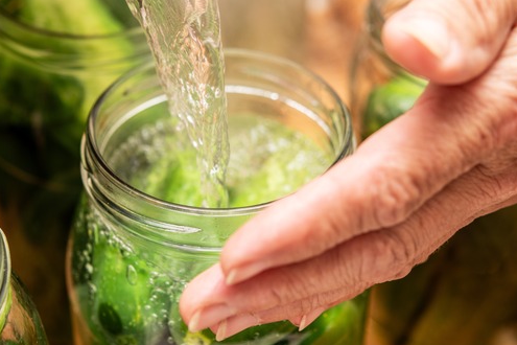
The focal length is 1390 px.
| the jar mouth seen at (x=150, y=99) estimated length | 9 centimeters |
| object length the jar rim seen at (x=191, y=209) | 8 centimeters |
| more distant: the jar rim seen at (x=191, y=209) or the jar mouth seen at (x=150, y=99) | the jar mouth |
| line length the jar rim seen at (x=191, y=209) to the jar mouth seen at (x=150, y=99) | 9 centimeters |
